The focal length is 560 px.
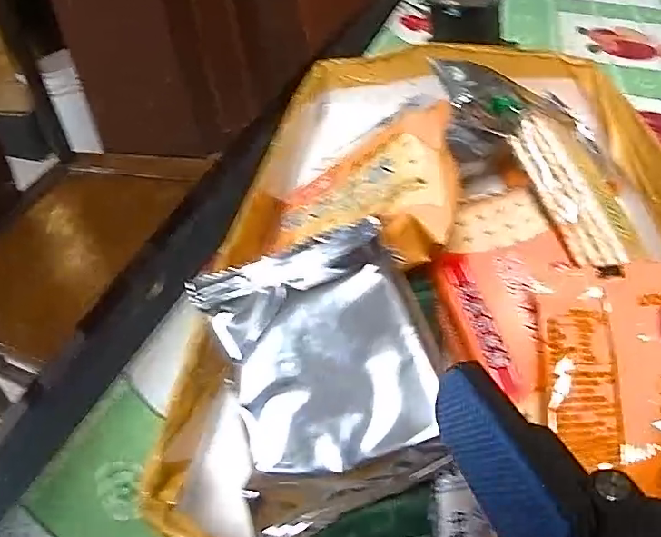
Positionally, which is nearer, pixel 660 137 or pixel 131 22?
pixel 660 137

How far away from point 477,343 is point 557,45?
0.372 meters

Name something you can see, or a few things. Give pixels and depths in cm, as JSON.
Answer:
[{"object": "orange packet", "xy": [652, 372], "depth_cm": 15.3}, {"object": "silver foil packet", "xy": [325, 381], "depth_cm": 15.5}, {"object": "wooden chair", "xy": [44, 244], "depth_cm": 73.2}]

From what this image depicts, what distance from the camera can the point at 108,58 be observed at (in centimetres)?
149.4

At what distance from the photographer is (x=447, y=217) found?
18.3cm

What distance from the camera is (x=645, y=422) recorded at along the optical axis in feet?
0.477

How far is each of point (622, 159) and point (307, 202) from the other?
6.95 inches

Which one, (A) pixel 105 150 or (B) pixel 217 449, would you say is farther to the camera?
(A) pixel 105 150

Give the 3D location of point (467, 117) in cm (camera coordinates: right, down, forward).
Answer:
(6.1, -6.2, 23.1)

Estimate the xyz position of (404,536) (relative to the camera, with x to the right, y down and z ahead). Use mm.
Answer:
(26, 80, 154)

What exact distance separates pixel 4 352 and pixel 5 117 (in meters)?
1.736

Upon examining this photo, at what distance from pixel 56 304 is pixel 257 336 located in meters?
0.564

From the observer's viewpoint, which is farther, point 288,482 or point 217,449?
point 217,449

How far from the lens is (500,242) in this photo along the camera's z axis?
0.679 ft

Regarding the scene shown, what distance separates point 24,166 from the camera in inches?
77.73

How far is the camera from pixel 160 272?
25.6 cm

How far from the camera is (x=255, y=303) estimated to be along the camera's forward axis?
0.177 metres

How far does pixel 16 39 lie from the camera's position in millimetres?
760
